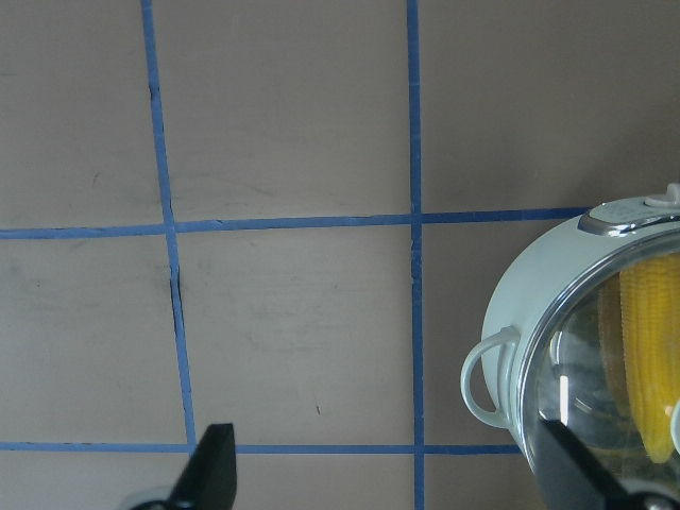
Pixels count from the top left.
The sideways correction needed to align the end effector with the corn at pixel (650, 284) is 0.220 m to the right.
The forward distance from the fingertips along the gripper's axis to the corn at pixel (650, 284) is 0.212 m.
Per the wrist feed, pointing the jaws at the corn at pixel (650, 284) needs a move up.
